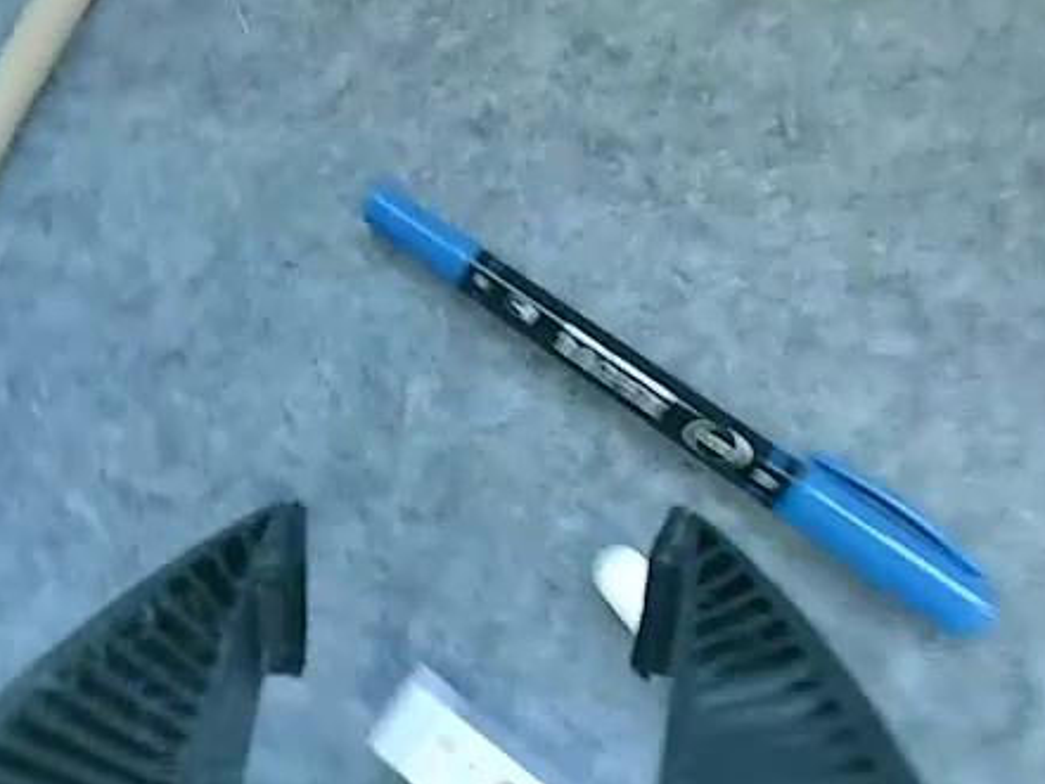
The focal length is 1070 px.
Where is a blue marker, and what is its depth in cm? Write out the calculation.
Position in the image: (678, 408)
Edges: (386, 187), (995, 619)
Size in pixels = √((995 − 386)² + (619 − 187)²) = 747 px
Physical size ≈ 14.2 cm
Depth = focal length × physical size / size in pixels = 1070 × 14.2 / 747 = 20.3 cm
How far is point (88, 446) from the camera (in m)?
0.237
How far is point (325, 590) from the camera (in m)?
0.223
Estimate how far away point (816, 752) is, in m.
0.089
